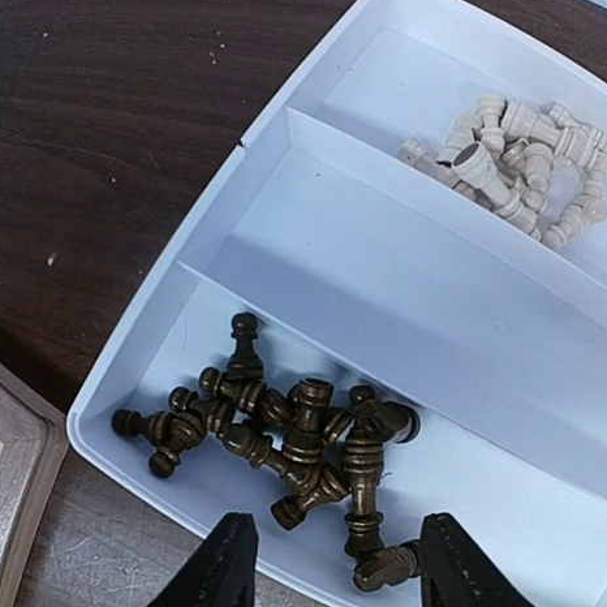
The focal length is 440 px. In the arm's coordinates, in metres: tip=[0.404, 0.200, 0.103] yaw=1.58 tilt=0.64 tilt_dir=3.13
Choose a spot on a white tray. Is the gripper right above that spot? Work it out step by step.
White tray: pixel (572, 375)
Spot straight below the gripper: (334, 482)
Error right in the image ≈ 0.114 m
Error up in the image ≈ 0.038 m
Image right, in the arm's axes = (cos(yaw), sin(yaw)) = (cos(1.58), sin(1.58)) = (-0.009, 1.000)
Image up, in the arm's axes = (-sin(yaw), cos(yaw)) = (-1.000, -0.009)
Move = error right × image right + error up × image up = 0.114 × (-0.009, 1.000) + 0.038 × (-1.000, -0.009) = (-0.039, 0.114) m
Goal = tip + move = (0.404, 0.200) + (-0.039, 0.114) = (0.365, 0.314) m
Distance to move = √((-0.039)² + 0.114²) = 0.120 m
Lined up (within 0.02 m)? 0.120 ≥ 0.02, so no
